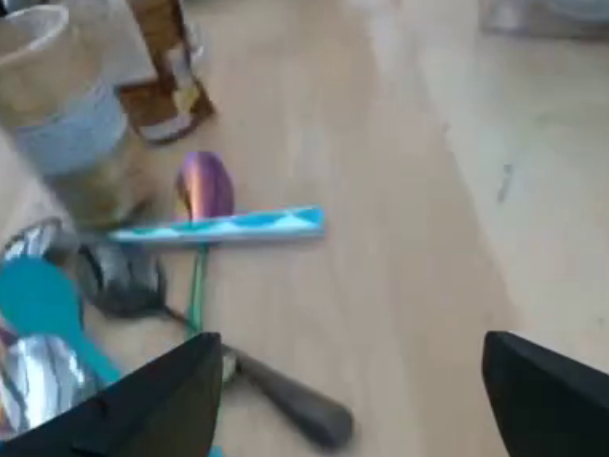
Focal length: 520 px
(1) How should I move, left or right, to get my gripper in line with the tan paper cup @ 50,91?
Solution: left
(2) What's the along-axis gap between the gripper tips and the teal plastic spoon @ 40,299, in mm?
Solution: 141 millimeters
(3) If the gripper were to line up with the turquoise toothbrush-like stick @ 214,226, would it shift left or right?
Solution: left
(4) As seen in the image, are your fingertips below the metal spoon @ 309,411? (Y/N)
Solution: N
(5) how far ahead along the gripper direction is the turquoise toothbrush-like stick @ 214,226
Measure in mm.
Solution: 165 millimeters
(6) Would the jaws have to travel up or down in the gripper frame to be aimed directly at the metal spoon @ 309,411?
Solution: down
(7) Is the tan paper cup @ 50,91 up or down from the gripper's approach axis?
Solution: up
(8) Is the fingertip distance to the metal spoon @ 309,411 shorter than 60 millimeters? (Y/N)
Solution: N
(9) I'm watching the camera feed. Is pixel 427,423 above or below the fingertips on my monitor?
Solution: below
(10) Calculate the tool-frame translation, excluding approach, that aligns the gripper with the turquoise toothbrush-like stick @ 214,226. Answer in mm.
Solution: 56 millimeters left, then 22 millimeters down
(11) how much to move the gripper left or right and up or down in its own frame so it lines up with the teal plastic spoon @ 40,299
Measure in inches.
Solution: 6 inches left, then 2 inches down
